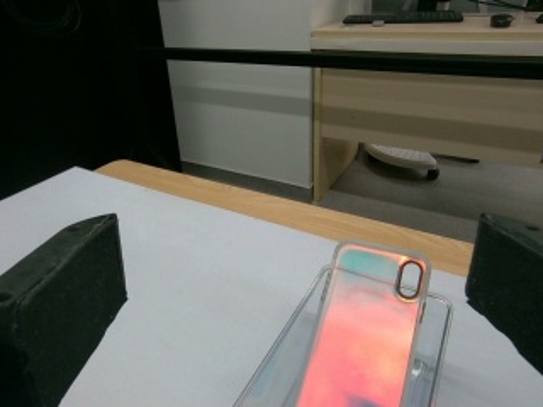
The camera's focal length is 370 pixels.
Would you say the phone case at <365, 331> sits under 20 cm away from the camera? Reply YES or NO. NO.
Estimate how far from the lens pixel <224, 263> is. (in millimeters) Somewhere near 427 mm.
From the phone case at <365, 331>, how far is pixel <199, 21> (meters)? About 1.575 m, straight-line.
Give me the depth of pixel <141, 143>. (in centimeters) I'd say 163.6 cm.
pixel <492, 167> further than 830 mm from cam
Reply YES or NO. YES.
